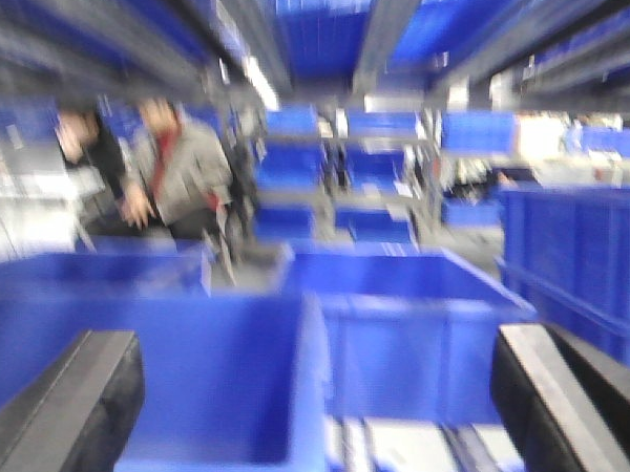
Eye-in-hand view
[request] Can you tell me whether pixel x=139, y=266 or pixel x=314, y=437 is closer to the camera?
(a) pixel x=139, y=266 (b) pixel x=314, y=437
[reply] b
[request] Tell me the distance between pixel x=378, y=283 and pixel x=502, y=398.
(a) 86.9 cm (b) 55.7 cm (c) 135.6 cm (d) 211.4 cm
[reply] a
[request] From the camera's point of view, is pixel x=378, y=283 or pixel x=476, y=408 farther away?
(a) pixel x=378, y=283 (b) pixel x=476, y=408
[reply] a
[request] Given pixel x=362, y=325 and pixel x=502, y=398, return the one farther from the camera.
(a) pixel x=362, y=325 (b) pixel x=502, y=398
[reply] a
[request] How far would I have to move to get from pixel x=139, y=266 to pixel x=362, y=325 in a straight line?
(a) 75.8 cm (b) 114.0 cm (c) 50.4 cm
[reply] c
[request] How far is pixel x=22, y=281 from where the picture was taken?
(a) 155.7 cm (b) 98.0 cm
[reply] b
